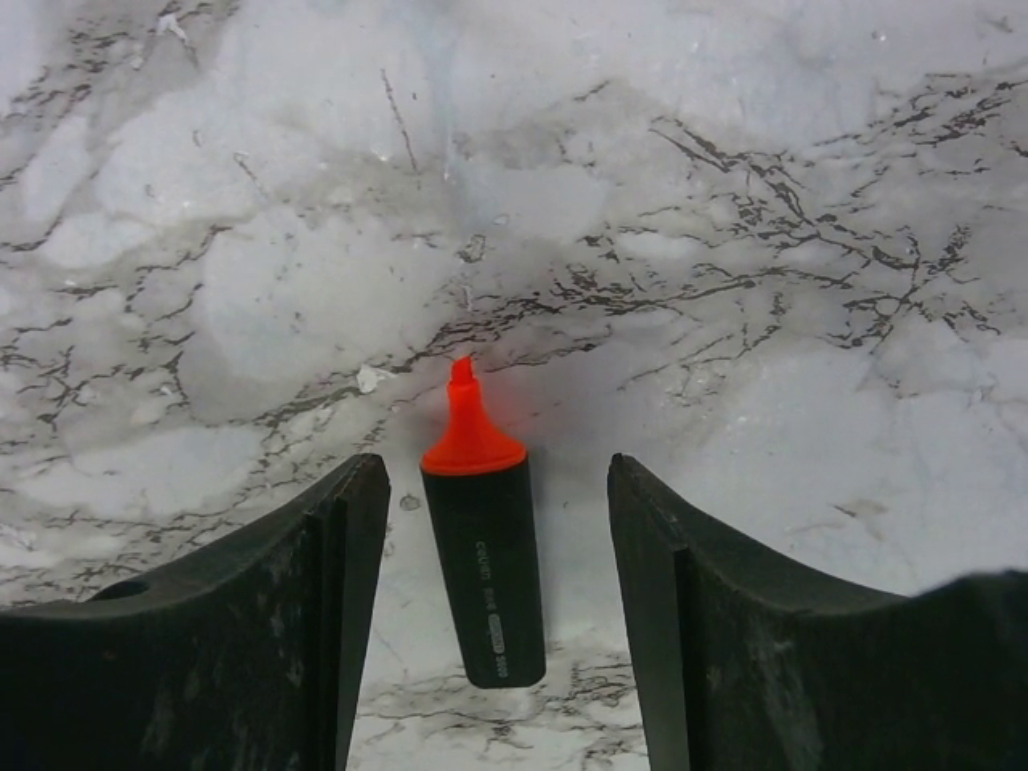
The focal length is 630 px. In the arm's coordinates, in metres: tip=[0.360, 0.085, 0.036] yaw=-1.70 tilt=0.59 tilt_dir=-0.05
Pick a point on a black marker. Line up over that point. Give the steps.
Black marker: at (476, 477)
Where the gripper would land: (497, 460)
Gap right in the picture ≈ -0.006 m
Gap up in the picture ≈ -0.004 m
Picture right, in the arm's axes = (cos(yaw), sin(yaw)) = (cos(-1.70), sin(-1.70)) = (-0.129, -0.992)
Picture up, in the arm's axes = (-sin(yaw), cos(yaw)) = (0.992, -0.129)
Move = gap right × picture right + gap up × picture up = -0.006 × (-0.129, -0.992) + (-0.004) × (0.992, -0.129) = (-0.003, 0.006) m
Goal = tip + move = (0.360, 0.085) + (-0.003, 0.006) = (0.357, 0.091) m
Distance to move = √((-0.003)² + 0.006²) = 0.007 m
Lined up before moving (within 0.02 m)? 0.007 < 0.02, so yes
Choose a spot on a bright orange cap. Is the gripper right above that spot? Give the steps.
Bright orange cap: at (473, 445)
Where the gripper would land: (497, 460)
Gap right in the picture ≈ -0.006 m
Gap up in the picture ≈ 0.003 m
Picture right, in the arm's axes = (cos(yaw), sin(yaw)) = (cos(-1.70), sin(-1.70)) = (-0.129, -0.992)
Picture up, in the arm's axes = (-sin(yaw), cos(yaw)) = (0.992, -0.129)
Move = gap right × picture right + gap up × picture up = -0.006 × (-0.129, -0.992) + 0.003 × (0.992, -0.129) = (0.004, 0.006) m
Goal = tip + move = (0.360, 0.085) + (0.004, 0.006) = (0.364, 0.091) m
Distance to move = √(0.004² + 0.006²) = 0.007 m
Lined up (within 0.02 m)? 0.007 < 0.02, so yes
